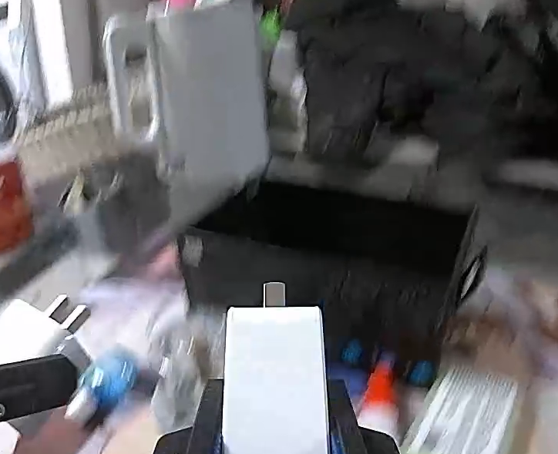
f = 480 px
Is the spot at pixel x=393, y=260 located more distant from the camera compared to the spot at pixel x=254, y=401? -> Yes.
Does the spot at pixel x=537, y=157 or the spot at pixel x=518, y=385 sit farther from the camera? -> The spot at pixel x=537, y=157.
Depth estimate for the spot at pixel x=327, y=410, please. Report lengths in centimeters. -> 9.8 cm.
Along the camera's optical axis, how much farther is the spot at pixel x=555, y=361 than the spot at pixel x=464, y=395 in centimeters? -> 3.7 cm.
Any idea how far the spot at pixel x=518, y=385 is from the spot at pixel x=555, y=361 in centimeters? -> 5.7 cm.
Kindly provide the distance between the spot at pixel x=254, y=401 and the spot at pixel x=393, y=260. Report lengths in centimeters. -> 27.0 cm.
